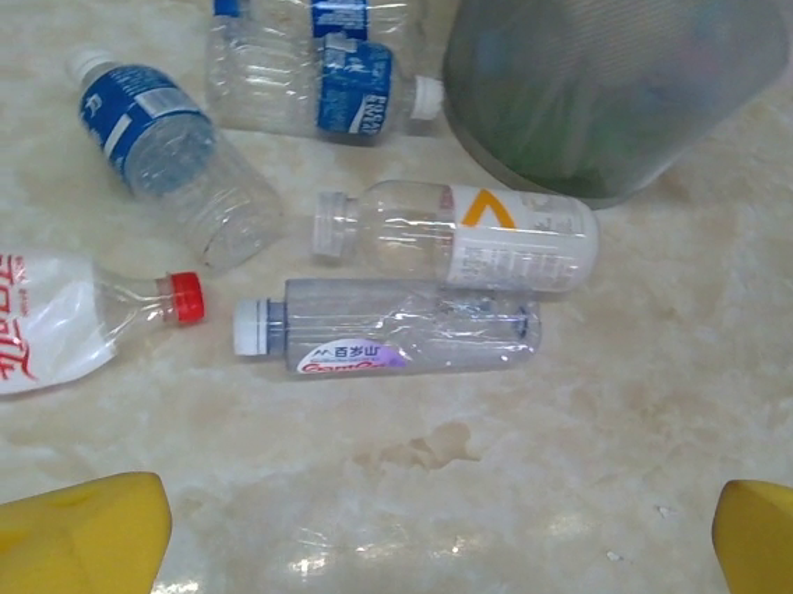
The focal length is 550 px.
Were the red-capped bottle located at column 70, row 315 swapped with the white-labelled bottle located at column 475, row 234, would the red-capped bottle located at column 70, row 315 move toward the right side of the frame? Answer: yes
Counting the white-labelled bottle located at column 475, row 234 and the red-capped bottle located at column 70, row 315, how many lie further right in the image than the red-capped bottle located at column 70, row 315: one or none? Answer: one
